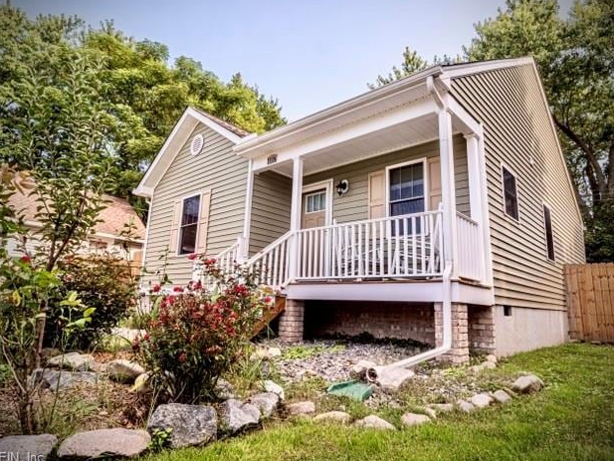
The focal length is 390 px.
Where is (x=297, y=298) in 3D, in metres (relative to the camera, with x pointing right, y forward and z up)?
(-0.16, 6.16, -1.08)

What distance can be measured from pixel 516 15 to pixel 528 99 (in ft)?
31.4

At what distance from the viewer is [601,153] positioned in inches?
728

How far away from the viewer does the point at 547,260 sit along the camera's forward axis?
8887 millimetres

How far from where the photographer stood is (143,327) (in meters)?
3.08

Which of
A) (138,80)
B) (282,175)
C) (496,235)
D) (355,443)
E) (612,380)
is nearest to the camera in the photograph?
(355,443)

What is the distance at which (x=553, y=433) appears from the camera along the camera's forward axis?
8.67ft

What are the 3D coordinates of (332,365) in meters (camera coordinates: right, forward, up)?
(0.30, 4.48, -1.57)

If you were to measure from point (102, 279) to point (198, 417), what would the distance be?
2.83 metres

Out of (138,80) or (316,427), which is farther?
(138,80)

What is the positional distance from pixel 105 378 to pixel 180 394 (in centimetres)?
87

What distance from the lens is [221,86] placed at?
18.5 meters

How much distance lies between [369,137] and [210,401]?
4717 mm

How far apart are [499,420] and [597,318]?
8.46 metres

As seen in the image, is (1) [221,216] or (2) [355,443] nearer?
(2) [355,443]

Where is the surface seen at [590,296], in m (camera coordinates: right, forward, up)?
(6.98, 9.52, -1.62)

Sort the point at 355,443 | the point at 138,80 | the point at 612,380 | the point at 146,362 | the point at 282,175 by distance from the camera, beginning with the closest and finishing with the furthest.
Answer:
the point at 355,443 < the point at 146,362 < the point at 612,380 < the point at 282,175 < the point at 138,80

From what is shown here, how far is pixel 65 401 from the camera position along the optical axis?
2.71 m

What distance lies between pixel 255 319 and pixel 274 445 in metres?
1.23

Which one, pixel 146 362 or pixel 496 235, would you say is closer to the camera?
pixel 146 362

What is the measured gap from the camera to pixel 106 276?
184 inches

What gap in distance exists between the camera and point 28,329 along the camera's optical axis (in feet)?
10.7

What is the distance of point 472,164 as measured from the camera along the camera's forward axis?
5867 mm
